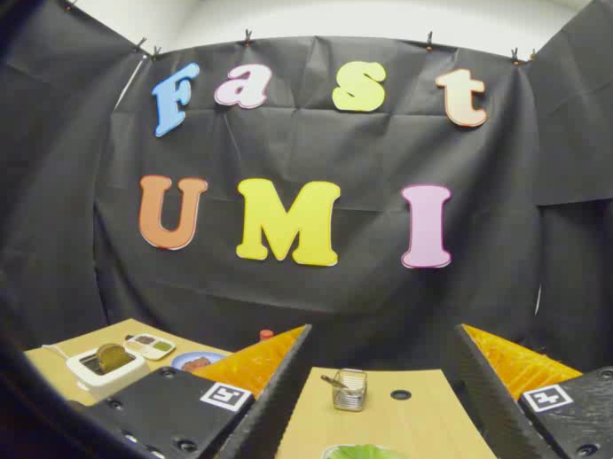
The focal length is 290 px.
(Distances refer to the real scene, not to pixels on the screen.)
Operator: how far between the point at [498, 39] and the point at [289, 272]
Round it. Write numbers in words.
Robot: one hundred forty-one centimetres
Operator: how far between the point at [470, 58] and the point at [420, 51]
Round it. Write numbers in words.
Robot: twenty-one centimetres
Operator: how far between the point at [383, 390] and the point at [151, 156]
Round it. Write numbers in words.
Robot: one hundred twenty-nine centimetres
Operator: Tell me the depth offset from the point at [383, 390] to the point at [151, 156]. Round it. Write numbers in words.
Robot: forty-two centimetres
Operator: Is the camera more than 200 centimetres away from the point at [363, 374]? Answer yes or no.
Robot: no
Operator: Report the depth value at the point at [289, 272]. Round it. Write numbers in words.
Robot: ninety-seven centimetres
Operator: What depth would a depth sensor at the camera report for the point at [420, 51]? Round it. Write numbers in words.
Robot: eighty-seven centimetres
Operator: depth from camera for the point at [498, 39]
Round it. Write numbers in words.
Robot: seventy-five centimetres
